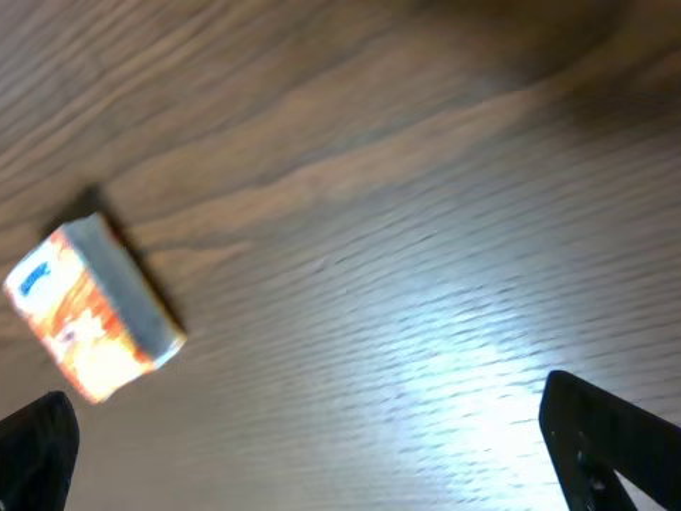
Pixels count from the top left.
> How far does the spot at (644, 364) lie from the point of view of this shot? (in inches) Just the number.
6.5
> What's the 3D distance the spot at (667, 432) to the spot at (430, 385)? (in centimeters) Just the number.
12.3
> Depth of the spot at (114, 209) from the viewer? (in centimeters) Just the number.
20.5
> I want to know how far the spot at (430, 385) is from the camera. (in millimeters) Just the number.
191
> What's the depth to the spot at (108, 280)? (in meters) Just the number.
0.191
